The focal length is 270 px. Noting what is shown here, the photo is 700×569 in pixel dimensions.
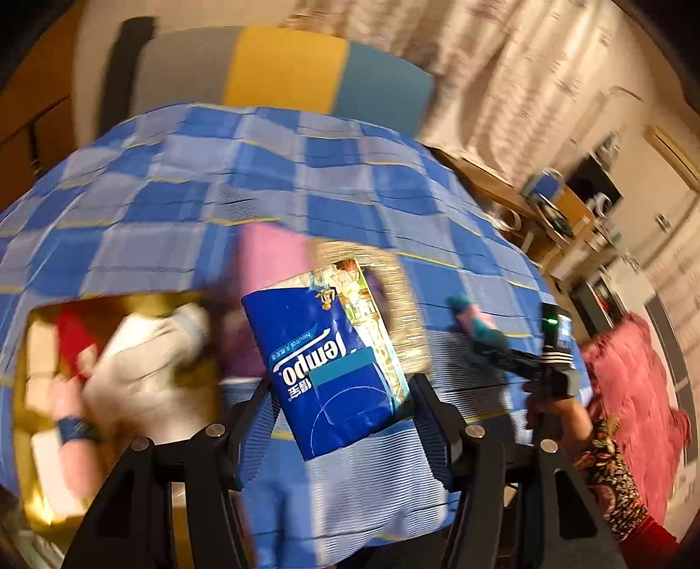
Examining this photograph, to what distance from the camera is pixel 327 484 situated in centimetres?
22.4

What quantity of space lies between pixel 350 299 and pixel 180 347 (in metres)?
0.196

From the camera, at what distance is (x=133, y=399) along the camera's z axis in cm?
19.7

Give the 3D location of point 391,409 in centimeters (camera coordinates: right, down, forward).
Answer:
(1.9, 4.1, 10.0)

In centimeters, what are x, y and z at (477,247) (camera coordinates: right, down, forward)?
(32.7, -14.3, 58.8)

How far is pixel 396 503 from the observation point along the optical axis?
0.714ft

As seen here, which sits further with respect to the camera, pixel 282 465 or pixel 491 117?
pixel 491 117

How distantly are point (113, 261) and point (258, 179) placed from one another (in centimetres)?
34.1

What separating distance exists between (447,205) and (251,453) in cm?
68.2

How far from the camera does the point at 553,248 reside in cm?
159.7

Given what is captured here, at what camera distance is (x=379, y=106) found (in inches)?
31.18

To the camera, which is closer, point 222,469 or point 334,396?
point 222,469

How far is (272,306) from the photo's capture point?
0.110 m

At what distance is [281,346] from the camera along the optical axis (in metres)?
0.105

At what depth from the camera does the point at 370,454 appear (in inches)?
10.20

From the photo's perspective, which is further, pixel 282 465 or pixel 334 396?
pixel 282 465

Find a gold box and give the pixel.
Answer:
(39, 332)

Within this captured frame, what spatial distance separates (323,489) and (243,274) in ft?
0.694
